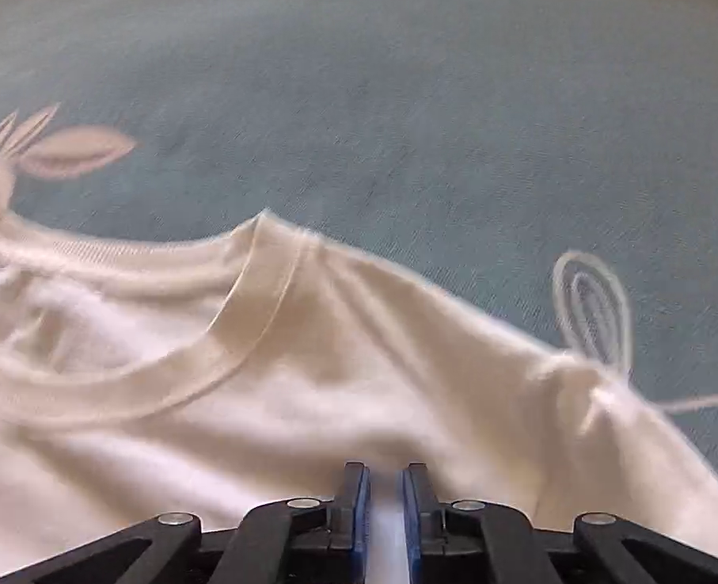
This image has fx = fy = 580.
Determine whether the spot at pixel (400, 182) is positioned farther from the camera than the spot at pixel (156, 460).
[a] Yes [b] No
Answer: a
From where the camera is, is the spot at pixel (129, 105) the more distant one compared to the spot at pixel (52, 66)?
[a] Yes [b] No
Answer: b
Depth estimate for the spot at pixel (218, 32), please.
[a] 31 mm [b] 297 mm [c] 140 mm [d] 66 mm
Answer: b
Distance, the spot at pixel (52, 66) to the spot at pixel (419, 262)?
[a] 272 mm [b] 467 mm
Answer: a
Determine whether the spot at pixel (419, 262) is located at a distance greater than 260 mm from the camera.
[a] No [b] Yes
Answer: a
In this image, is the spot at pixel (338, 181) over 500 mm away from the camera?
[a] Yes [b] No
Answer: b
